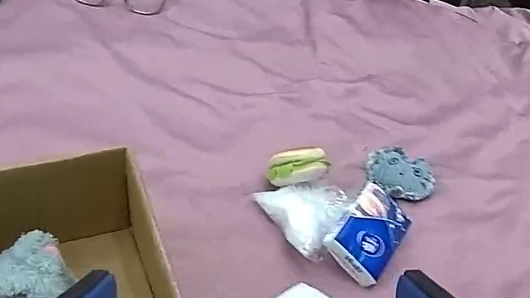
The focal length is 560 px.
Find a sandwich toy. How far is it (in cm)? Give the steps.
Pixel: (299, 166)
Edges: (264, 173), (328, 160)
Span in the image = sqrt((328 - 264)**2 + (173 - 160)**2) = 65 px
Real span ~ 5.9 cm
Depth = focal length * real span / span in the image = 560 * 5.9 / 65 = 50.8 cm
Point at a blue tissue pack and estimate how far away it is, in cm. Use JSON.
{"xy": [369, 235], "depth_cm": 42.7}
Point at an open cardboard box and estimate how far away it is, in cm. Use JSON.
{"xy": [153, 250], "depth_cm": 34.9}
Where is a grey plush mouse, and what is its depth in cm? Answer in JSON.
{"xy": [15, 269], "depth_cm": 32.6}
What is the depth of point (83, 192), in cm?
39.5
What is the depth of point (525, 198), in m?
0.512
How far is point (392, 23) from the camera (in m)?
0.709
